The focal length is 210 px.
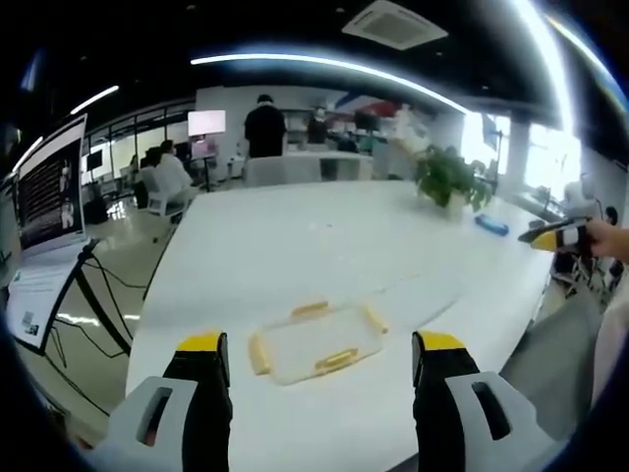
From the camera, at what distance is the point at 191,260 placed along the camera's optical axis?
0.450 metres

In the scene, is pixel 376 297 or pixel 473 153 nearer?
pixel 376 297

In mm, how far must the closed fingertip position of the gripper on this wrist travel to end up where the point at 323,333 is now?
200

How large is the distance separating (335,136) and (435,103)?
131.76 inches

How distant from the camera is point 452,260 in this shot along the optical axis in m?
0.493

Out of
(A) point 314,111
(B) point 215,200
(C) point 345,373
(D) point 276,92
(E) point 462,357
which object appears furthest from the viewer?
(A) point 314,111

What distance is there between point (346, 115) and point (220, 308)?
5.575 metres

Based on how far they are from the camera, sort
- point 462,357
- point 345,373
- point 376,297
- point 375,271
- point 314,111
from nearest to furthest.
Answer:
point 462,357
point 345,373
point 376,297
point 375,271
point 314,111

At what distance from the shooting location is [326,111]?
4.646 metres

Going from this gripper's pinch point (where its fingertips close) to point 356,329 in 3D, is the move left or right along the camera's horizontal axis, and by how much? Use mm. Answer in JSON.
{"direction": "right", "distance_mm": 59}

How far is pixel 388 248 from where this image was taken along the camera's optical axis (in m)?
0.542

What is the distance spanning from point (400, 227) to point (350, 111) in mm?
5231

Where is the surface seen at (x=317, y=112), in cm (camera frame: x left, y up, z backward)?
(7.3, 307.4, -457.5)

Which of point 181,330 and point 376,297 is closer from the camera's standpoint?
point 181,330

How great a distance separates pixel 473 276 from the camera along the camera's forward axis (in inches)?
16.59

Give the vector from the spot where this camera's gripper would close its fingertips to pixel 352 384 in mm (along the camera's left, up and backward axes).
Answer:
(-43, -142, -94)

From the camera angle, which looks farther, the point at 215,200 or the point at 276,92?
the point at 276,92

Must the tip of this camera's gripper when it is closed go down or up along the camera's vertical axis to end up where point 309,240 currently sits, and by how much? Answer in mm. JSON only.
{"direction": "up", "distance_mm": 39}

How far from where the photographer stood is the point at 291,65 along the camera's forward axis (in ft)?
11.375

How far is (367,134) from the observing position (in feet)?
14.266

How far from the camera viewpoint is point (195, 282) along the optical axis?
37.8 cm

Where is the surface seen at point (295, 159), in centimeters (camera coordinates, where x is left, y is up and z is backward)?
(14.9, 44.5, -116.3)

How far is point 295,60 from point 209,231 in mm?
4689

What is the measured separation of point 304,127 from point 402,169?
3.864 m

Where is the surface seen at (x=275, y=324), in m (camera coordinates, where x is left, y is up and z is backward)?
(0.072, -0.142, -0.308)

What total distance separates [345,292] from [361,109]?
223.25 inches

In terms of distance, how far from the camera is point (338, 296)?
1.235 ft
